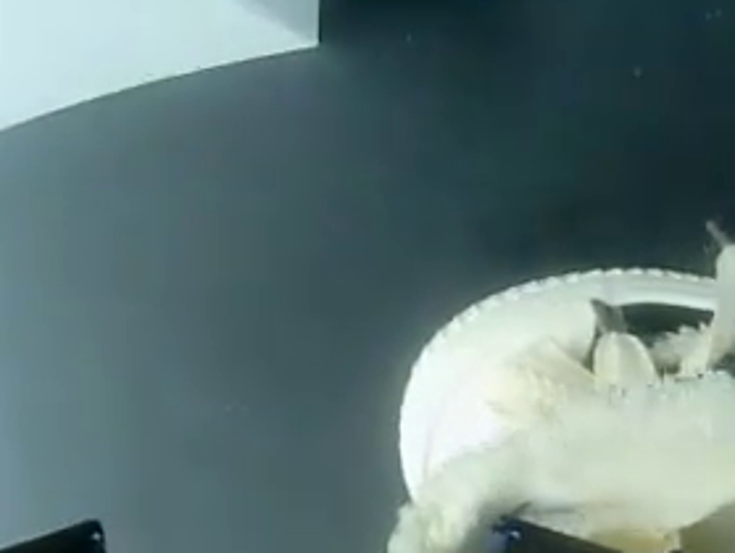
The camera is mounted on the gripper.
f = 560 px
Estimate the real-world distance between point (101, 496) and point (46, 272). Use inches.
5.4 inches
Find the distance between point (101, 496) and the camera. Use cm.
28.0 centimeters
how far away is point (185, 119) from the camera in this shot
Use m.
0.246 meters
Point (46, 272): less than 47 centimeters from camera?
Yes
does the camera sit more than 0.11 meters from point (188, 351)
Yes
